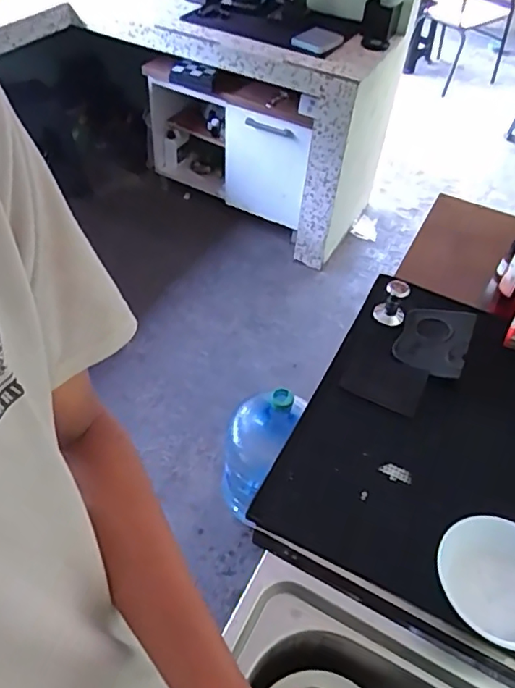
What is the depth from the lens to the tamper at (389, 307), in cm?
101.1
